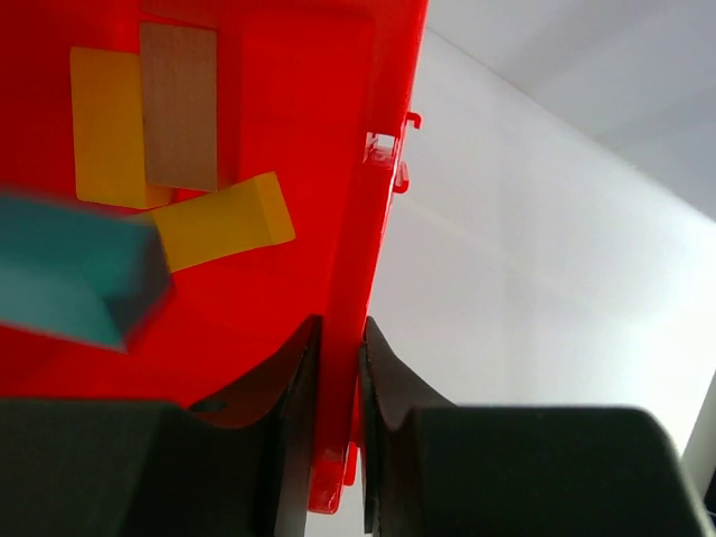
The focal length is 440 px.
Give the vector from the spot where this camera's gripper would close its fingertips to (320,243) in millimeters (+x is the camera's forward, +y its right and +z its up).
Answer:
(42, -10, 30)

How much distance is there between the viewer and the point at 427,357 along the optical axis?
68.2 cm

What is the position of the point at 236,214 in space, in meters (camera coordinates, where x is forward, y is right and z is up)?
(0.177, -0.049, 0.025)

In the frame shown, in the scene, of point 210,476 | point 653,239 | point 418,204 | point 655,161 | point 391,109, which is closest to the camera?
point 210,476

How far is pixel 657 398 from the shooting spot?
821mm

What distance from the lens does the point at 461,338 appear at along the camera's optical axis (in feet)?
2.286

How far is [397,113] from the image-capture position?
0.323ft

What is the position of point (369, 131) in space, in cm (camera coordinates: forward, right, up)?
(10.0, 0.3, 3.3)

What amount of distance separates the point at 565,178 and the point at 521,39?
24.8cm

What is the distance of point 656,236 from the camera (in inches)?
31.66

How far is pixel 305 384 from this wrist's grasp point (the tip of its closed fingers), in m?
0.053

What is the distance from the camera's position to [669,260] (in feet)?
2.683

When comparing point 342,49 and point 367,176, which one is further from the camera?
point 342,49

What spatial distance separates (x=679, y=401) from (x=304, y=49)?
988mm

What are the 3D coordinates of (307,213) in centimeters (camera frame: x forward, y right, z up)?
(18.6, -2.2, 2.6)

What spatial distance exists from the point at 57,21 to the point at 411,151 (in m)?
0.552

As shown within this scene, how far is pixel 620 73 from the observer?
0.581 m

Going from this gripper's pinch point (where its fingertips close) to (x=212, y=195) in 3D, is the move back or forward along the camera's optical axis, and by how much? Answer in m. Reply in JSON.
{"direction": "forward", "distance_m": 0.026}

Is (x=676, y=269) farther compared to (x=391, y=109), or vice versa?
(x=676, y=269)

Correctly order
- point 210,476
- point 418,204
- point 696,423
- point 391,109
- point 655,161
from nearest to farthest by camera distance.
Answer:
point 210,476
point 391,109
point 418,204
point 655,161
point 696,423

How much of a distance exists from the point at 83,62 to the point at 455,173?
59.2 centimetres

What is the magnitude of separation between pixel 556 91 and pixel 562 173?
138mm

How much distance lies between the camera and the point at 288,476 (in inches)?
2.97

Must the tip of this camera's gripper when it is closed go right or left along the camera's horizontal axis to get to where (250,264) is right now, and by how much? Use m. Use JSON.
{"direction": "left", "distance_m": 0.042}

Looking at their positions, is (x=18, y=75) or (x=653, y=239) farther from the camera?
(x=653, y=239)

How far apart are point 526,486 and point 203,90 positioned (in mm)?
163

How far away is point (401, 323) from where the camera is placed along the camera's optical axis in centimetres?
66.8
